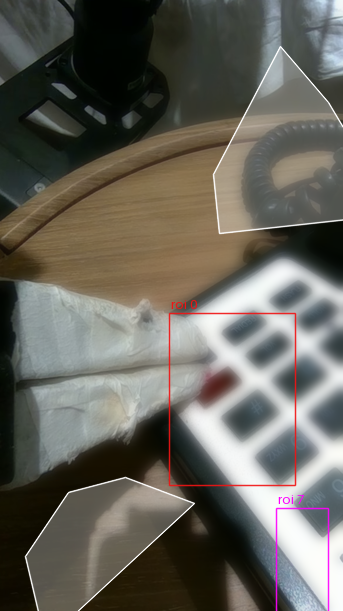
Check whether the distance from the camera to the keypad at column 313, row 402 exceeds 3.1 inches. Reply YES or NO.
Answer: YES
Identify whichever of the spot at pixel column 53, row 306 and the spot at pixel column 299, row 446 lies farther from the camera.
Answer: The spot at pixel column 299, row 446
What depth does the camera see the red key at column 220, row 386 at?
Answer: 4.8 inches
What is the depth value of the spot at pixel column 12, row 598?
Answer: 4.7 inches
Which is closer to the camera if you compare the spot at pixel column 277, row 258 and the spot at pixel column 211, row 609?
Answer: The spot at pixel column 211, row 609
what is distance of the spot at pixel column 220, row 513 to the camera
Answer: 3.8 inches
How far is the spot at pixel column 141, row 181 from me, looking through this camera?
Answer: 9.5 inches
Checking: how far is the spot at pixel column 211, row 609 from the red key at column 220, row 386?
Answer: 2.8 inches
